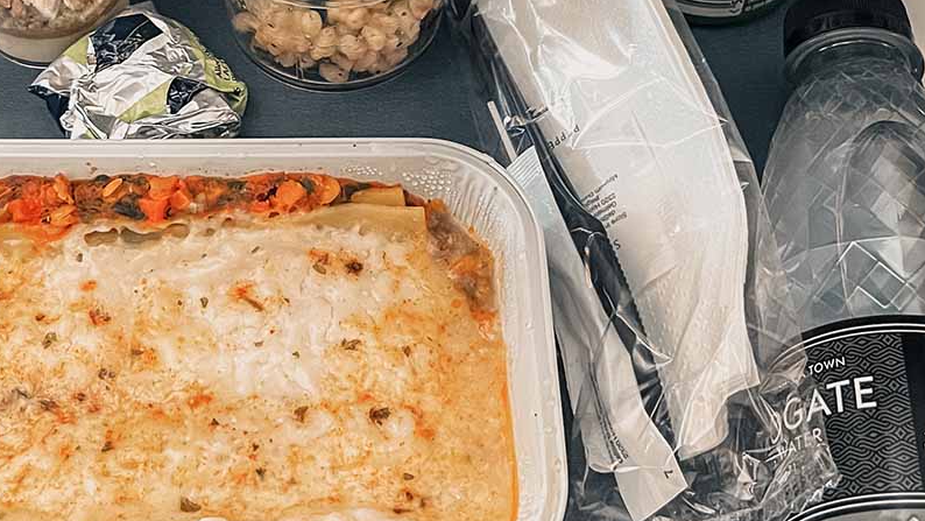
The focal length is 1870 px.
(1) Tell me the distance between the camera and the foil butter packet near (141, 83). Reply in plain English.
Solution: The camera is separated from the foil butter packet near (141, 83) by 461 millimetres.
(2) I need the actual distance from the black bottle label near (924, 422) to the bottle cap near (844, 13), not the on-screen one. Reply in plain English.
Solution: The distance from the black bottle label near (924, 422) to the bottle cap near (844, 13) is 101 millimetres.
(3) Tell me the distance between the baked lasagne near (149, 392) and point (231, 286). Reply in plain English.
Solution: Measured point to point, the baked lasagne near (149, 392) and point (231, 286) are 32 millimetres apart.
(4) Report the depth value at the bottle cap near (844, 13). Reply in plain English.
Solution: The bottle cap near (844, 13) is at a depth of 436 millimetres.
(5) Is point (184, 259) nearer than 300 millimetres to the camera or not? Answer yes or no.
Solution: no
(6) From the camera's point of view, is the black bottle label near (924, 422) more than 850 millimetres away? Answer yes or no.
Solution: no
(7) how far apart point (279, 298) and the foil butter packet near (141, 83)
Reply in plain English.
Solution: The foil butter packet near (141, 83) lies at a distance from point (279, 298) of about 67 millimetres.
